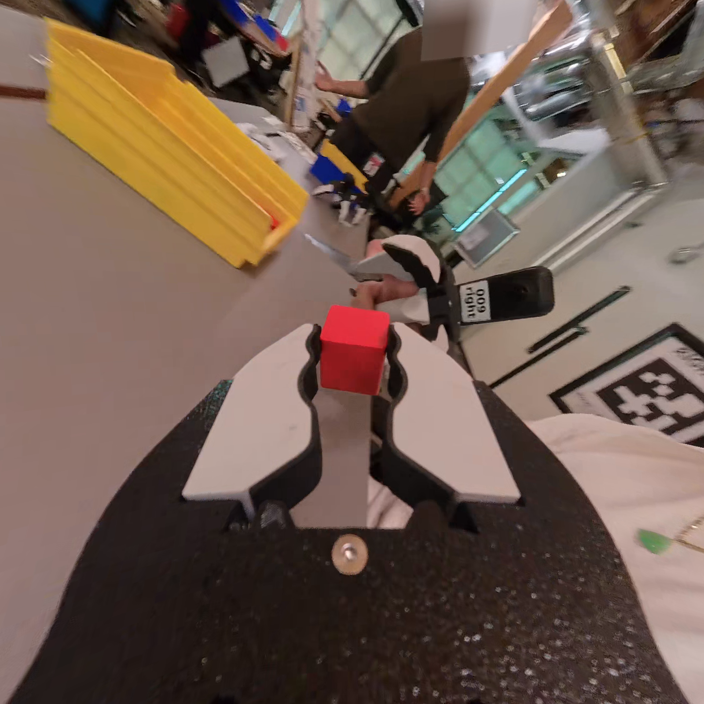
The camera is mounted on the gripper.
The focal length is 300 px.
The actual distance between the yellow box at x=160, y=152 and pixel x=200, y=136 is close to 20.1 centimeters.
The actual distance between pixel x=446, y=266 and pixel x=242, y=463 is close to 27.2 centimeters.
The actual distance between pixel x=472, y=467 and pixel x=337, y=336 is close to 7.8 centimeters.
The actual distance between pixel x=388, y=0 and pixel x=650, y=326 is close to 630.2 centimeters.
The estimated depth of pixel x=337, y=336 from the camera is 12.9 centimeters.
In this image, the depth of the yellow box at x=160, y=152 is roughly 35.7 centimeters.
